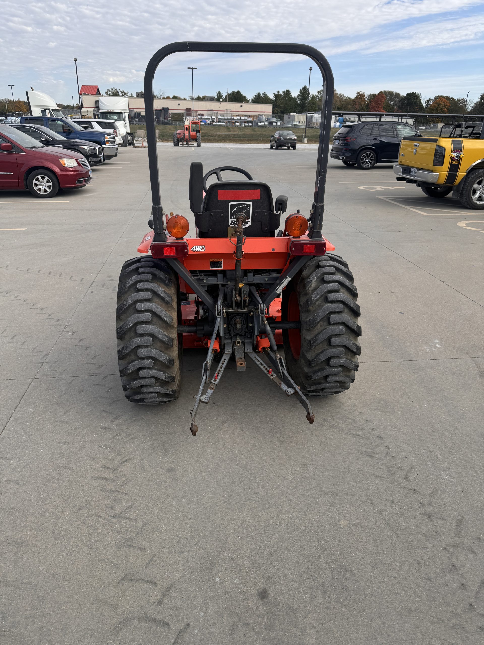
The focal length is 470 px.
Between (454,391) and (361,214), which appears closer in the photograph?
(454,391)

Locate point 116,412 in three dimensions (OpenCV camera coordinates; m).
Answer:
(-0.94, 0.67, 3.53)

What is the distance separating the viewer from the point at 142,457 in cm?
305

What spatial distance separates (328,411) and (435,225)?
7.27 m

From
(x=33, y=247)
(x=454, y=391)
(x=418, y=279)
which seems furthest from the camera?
(x=33, y=247)

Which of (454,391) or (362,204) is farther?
(362,204)

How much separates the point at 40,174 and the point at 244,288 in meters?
10.4

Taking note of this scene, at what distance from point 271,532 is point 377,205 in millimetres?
10414

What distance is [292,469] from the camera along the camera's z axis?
2.96 metres

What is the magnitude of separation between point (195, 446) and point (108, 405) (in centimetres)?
85

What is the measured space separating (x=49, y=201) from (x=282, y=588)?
1150cm

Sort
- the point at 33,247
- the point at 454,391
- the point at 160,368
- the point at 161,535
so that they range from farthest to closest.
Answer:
the point at 33,247 > the point at 454,391 > the point at 160,368 > the point at 161,535

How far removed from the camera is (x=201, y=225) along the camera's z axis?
3371 mm

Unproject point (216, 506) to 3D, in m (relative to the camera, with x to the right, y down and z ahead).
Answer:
(-0.15, 1.04, 2.68)

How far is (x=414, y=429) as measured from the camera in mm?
3369

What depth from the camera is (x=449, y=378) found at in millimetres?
4039

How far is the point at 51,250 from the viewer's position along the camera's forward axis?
764cm

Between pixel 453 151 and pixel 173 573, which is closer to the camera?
pixel 173 573

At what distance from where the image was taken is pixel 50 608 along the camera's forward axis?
6.91 ft

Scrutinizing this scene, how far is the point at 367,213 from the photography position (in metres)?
10.8

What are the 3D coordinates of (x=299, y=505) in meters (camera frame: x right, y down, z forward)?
(0.33, 1.04, 2.69)

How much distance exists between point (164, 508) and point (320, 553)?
2.88 ft

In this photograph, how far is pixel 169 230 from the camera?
123 inches
